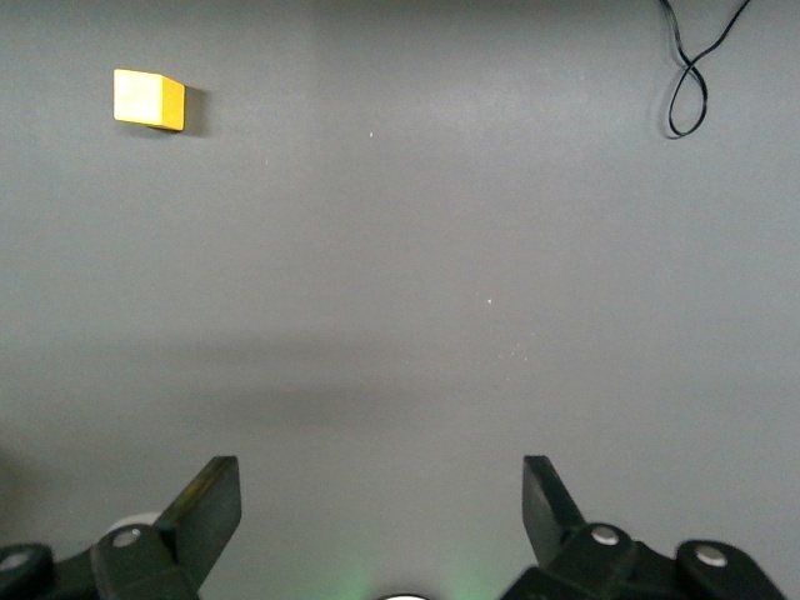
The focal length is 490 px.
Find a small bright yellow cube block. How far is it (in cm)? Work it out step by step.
Pixel: (148, 99)
Edge pixels: (145, 124), (151, 74)
Apparent size = √((151 − 145)² + (124 − 74)²) = 50 px
Actual size ≈ 5.0 cm
Depth = focal length × actual size ÷ apparent size = 490 × 5.0 ÷ 50 = 49.0 cm
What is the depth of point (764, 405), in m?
0.606
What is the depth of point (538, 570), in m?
0.086
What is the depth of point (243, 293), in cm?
58.9
